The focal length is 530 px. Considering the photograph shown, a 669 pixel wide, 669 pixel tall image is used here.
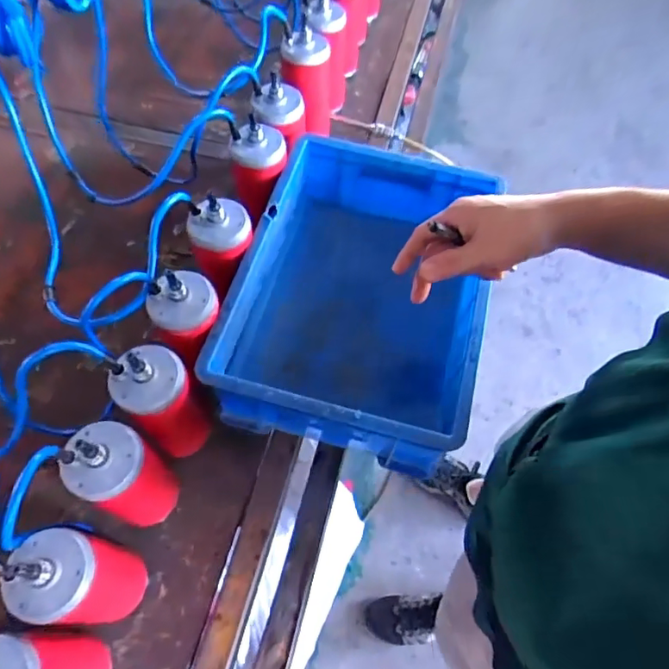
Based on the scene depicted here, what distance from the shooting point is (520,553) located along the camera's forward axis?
0.394m

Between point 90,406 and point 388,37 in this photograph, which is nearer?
point 90,406

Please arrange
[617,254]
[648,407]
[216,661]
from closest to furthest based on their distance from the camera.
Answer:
[648,407] < [617,254] < [216,661]

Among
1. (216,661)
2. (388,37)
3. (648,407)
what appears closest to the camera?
(648,407)

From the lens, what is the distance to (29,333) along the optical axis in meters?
0.732

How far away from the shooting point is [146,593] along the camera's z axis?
60.5 centimetres

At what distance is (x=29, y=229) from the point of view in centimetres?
78.9

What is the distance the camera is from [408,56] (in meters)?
1.092

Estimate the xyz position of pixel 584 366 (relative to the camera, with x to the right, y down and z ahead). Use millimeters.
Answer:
(757, 98, 1623)

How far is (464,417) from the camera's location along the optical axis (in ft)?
1.867

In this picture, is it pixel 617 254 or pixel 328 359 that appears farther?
pixel 328 359

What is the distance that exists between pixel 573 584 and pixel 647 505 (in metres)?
0.081

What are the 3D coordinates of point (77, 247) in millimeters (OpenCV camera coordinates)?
(-402, -136, 837)

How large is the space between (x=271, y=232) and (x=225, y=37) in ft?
2.125

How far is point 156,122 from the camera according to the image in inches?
38.59

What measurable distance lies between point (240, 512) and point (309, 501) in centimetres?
8.5

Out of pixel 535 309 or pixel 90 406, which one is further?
pixel 535 309

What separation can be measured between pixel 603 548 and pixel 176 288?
0.458m

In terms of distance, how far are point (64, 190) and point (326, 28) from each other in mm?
496

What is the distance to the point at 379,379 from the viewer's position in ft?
2.491

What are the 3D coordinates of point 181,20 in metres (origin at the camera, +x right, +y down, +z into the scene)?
(-0.303, -0.623, 1.060)

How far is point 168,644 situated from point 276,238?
1.601ft

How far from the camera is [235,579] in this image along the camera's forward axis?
2.024 feet
